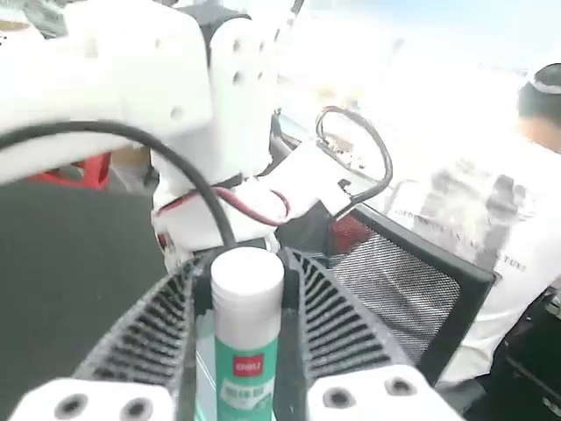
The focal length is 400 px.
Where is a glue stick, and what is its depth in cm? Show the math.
Position in the image: (248, 274)
Edges: (215, 334), (278, 334)
Apparent size = 278 - 215 = 63 px
Physical size ~ 2.1 cm
Distance from the camera = focal length * physical size / apparent size = 400 * 2.1 / 63 = 13.3 cm
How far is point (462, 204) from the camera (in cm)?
74.8
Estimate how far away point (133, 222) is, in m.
0.615
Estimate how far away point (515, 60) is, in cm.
187.2
